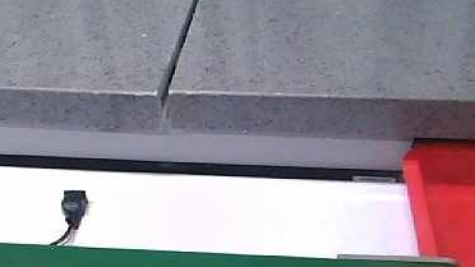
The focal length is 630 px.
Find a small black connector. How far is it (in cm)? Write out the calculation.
Location: (73, 205)
Opposite edges: (74, 190), (74, 229)
Size in the image = 229 - 190 = 39 px
Real size: about 3.7 cm
Distance = focal length * real size / size in the image = 630 * 3.7 / 39 = 59.8 cm
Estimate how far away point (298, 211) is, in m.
0.566
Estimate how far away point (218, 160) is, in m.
0.608
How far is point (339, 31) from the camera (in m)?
0.615
